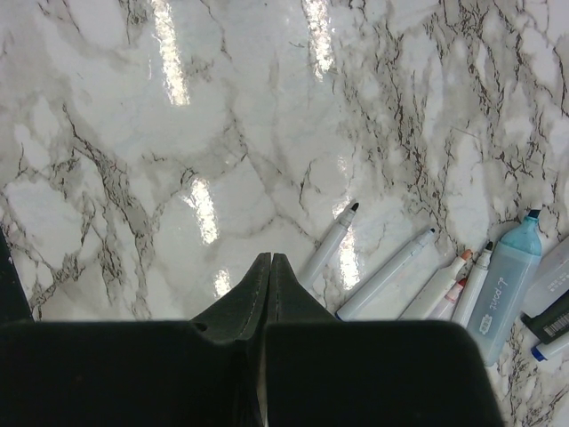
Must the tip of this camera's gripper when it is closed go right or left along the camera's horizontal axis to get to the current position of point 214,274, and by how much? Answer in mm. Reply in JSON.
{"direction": "left", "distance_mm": 40}

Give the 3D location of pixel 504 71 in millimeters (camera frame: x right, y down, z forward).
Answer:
(122, -81, 194)

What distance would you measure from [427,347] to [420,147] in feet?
0.63

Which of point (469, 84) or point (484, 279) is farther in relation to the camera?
point (484, 279)

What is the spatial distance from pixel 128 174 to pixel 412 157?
16.9cm

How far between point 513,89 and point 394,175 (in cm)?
8.1

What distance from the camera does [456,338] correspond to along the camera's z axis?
3.3cm

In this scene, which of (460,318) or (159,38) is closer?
(159,38)

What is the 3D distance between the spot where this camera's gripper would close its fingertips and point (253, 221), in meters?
0.07

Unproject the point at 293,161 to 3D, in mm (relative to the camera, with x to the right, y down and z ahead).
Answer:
(4, -32, 206)

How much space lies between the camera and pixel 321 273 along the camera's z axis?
0.736 ft

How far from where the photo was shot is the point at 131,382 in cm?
3.1

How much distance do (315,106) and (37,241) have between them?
0.19 m

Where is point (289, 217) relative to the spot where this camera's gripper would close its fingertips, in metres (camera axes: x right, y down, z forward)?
(0.008, -0.018, 0.066)

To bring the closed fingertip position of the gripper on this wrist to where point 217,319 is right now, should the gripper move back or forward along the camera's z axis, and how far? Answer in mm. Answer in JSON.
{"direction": "back", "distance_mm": 69}

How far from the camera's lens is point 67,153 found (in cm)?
20.5

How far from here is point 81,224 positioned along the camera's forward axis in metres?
0.22

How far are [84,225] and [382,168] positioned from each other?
18.7cm

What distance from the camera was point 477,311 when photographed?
221mm

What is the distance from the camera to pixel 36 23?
0.19 meters

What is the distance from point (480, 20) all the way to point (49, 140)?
0.25m

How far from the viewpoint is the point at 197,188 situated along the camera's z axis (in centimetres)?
21.0

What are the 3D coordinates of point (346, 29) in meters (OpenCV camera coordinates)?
(0.032, -0.101, 0.188)

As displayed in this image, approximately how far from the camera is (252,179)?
0.21 m

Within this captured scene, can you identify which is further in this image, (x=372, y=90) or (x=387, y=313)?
(x=387, y=313)
